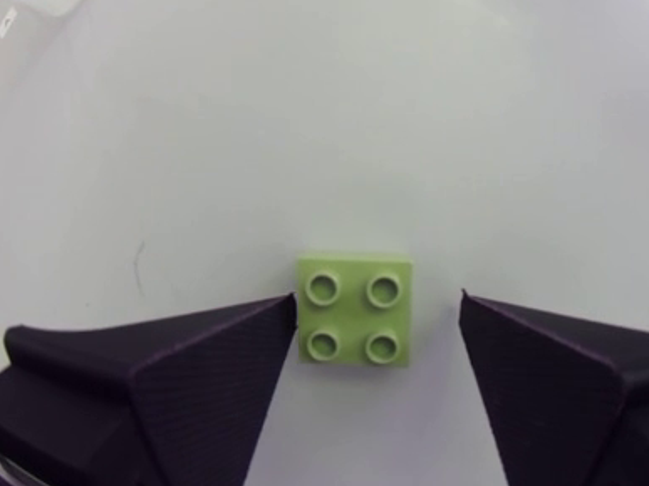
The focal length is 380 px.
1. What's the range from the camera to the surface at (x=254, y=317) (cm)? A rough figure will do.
8
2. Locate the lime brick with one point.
(x=356, y=315)
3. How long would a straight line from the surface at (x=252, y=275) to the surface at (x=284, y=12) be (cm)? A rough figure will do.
9
